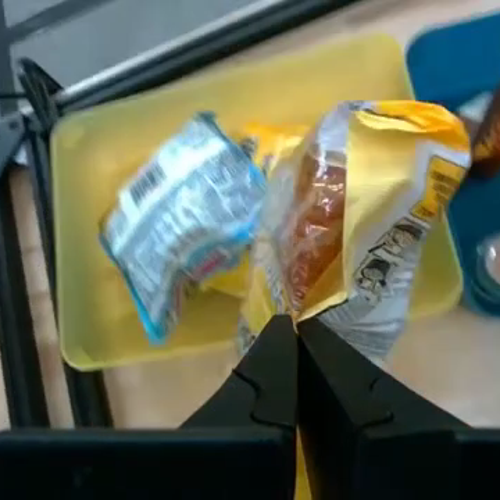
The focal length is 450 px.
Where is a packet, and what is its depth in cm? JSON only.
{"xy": [179, 224], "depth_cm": 28.1}
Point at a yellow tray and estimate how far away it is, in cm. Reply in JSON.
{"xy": [284, 89], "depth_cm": 32.8}
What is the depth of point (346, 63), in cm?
30.8
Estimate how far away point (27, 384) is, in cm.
34.7
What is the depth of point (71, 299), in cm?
31.3
